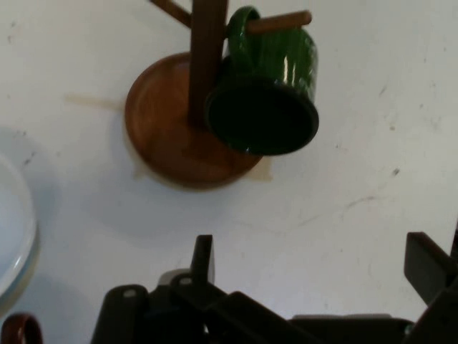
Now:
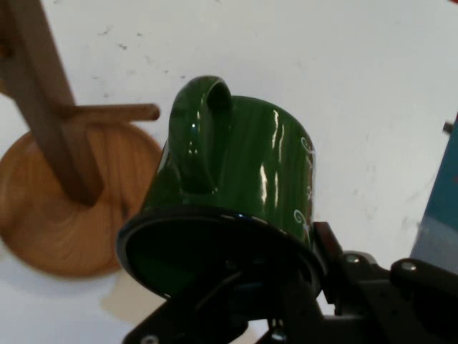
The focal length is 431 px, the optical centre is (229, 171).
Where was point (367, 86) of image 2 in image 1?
[420, 17]
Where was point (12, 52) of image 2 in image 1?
out of view
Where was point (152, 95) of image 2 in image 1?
hidden
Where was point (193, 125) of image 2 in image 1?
moved
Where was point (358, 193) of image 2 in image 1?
[425, 108]
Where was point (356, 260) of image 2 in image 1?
on the gripper
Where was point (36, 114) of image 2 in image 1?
[207, 32]
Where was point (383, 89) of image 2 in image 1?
[434, 19]
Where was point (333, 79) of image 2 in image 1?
[390, 13]
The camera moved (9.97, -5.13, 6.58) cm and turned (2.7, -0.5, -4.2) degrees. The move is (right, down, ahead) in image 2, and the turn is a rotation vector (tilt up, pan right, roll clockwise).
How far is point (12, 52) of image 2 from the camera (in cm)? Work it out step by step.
Same point in image 1: out of view, so can't triangulate
Estimated depth ≈ 19.4 cm
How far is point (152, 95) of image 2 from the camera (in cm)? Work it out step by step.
Same point in image 1: hidden, so can't triangulate
Estimated depth ≈ 43.6 cm
